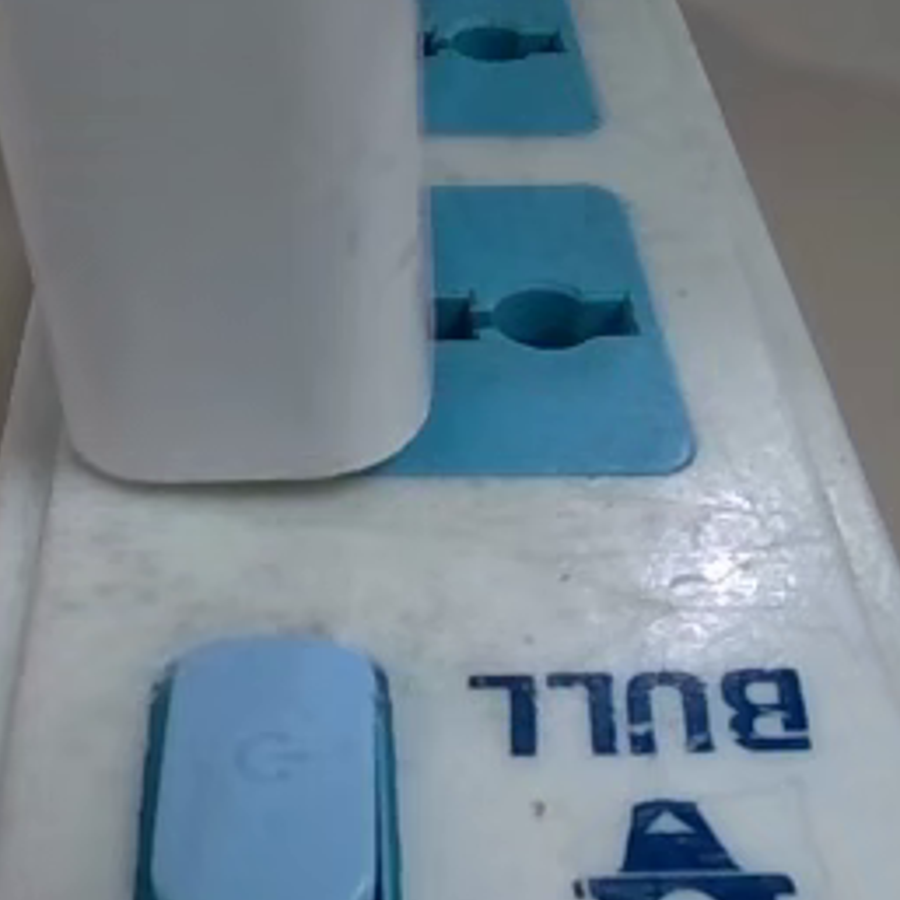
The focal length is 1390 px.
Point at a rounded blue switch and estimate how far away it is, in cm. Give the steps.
Pixel: (264, 863)
Endpoints: (147, 802), (382, 811)
Size in pixels = sqrt((382 - 147)^2 + (811 - 802)^2) = 235 px
Actual size: about 1.2 cm
Depth = focal length * actual size / size in pixels = 1390 * 1.2 / 235 = 7.1 cm
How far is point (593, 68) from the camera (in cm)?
12.2
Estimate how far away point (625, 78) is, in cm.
12.1
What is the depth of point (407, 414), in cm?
8.4
